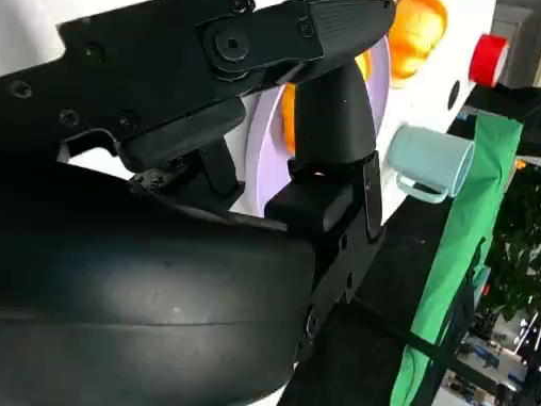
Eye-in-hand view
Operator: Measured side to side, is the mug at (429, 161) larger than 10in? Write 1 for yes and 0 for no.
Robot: 0
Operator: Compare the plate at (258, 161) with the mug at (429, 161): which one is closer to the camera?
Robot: the plate
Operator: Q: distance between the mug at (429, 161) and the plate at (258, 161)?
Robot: 12.7in
